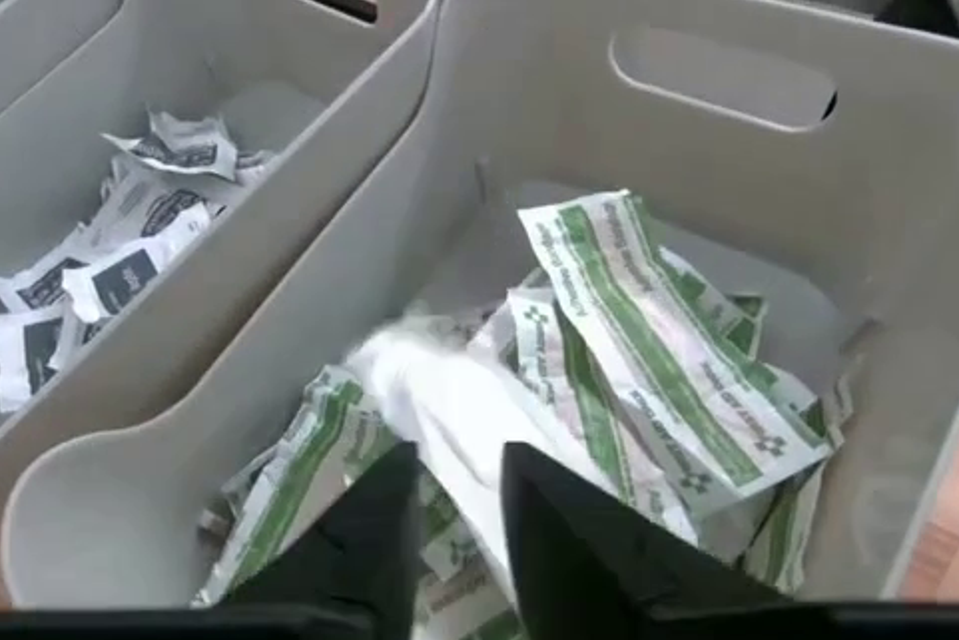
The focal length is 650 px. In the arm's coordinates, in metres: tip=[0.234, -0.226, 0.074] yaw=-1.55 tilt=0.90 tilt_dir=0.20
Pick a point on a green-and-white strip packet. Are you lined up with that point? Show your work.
Green-and-white strip packet: at (738, 443)
Going straight down, the gripper lands at: (491, 511)
Error right in the image ≈ 0.053 m
Error up in the image ≈ 0.014 m
Image right, in the arm's axes = (cos(yaw), sin(yaw)) = (cos(-1.55), sin(-1.55)) = (0.021, -1.000)
Image up, in the arm's axes = (-sin(yaw), cos(yaw)) = (1.000, 0.021)
Move = error right × image right + error up × image up = 0.053 × (0.021, -1.000) + 0.014 × (1.000, 0.021) = (0.015, -0.053) m
Target = tip + move = (0.234, -0.226) + (0.015, -0.053) = (0.249, -0.279) m
Length of the move = √(0.015² + (-0.053)²) = 0.055 m
Lined up (within 0.02 m)? 0.055 ≥ 0.02, so no
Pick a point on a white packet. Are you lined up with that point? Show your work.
White packet: at (188, 146)
Going straight down, the gripper lands at: (491, 511)
Error right in the image ≈ -0.108 m
Error up in the image ≈ 0.153 m
Image right, in the arm's axes = (cos(yaw), sin(yaw)) = (cos(-1.55), sin(-1.55)) = (0.021, -1.000)
Image up, in the arm's axes = (-sin(yaw), cos(yaw)) = (1.000, 0.021)
Move = error right × image right + error up × image up = -0.108 × (0.021, -1.000) + 0.153 × (1.000, 0.021) = (0.151, 0.111) m
Target = tip + move = (0.234, -0.226) + (0.151, 0.111) = (0.385, -0.115) m
Length of the move = √(0.151² + 0.111²) = 0.187 m
Lined up (within 0.02 m)? 0.187 ≥ 0.02, so no
